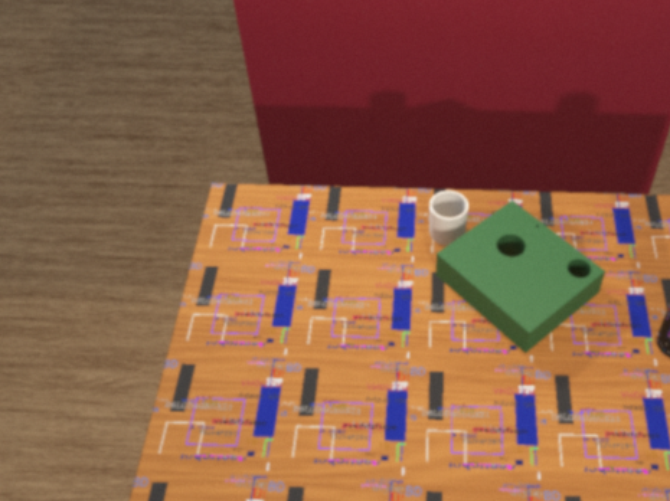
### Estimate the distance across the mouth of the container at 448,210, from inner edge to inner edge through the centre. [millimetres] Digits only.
48

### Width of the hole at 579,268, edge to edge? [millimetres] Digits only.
31

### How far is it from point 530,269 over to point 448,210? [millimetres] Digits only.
168

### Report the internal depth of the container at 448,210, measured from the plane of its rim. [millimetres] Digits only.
52

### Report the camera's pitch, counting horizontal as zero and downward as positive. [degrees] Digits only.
51

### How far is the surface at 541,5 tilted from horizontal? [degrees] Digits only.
90

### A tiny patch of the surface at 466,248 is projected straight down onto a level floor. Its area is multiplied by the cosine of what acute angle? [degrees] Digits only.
0

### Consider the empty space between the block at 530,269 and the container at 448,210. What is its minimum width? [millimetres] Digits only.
19

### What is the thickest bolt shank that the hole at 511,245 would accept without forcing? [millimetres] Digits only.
39

